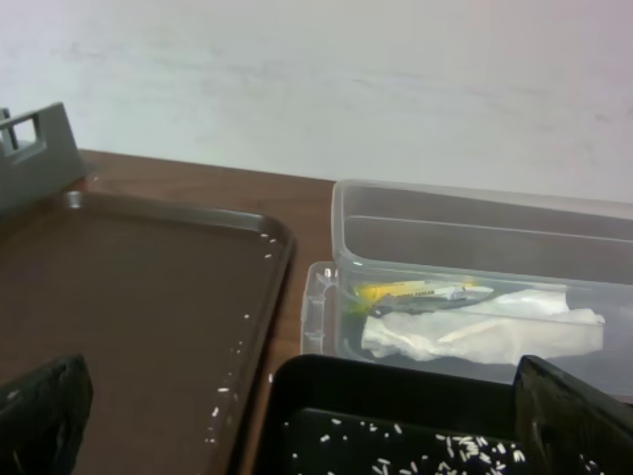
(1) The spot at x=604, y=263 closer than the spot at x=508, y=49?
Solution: yes
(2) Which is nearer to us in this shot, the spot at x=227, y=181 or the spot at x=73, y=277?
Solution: the spot at x=73, y=277
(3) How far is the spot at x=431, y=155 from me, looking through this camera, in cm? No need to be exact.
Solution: ~59 cm
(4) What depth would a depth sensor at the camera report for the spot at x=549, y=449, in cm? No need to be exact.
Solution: ~9 cm
